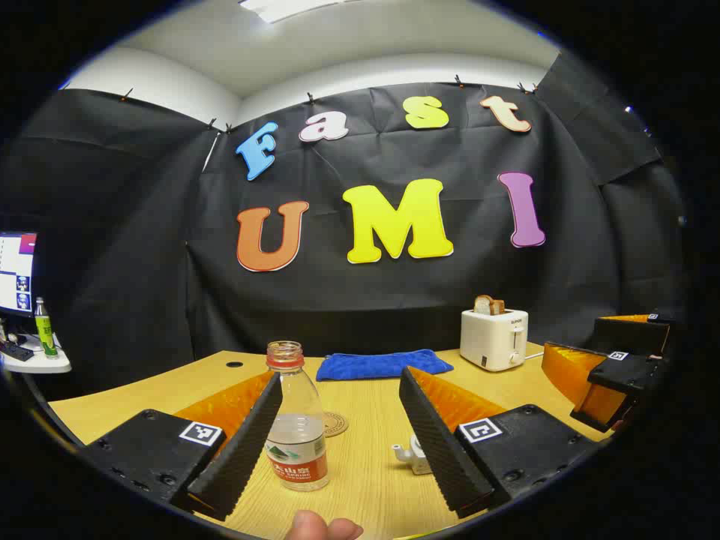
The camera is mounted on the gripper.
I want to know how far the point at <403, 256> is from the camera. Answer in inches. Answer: 27.2 in
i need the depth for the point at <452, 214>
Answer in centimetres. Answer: 69.9 cm
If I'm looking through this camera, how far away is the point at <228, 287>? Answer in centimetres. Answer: 75.0 cm
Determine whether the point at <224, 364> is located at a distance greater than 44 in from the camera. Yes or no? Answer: No
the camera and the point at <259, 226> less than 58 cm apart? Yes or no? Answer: No
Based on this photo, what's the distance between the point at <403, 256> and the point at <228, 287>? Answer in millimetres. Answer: 604 mm
